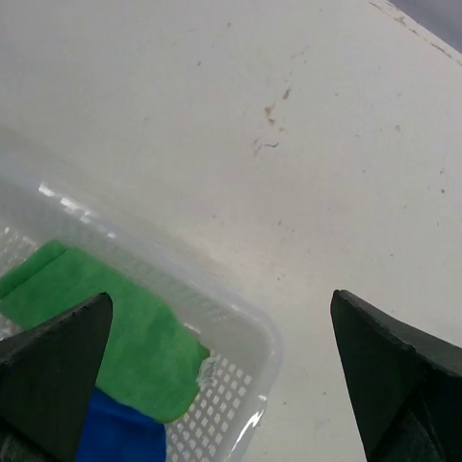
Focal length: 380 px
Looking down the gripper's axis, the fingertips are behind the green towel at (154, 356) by 53 millimeters.
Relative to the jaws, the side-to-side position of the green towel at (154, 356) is 66 millimeters left.
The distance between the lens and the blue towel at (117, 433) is 300 millimeters.
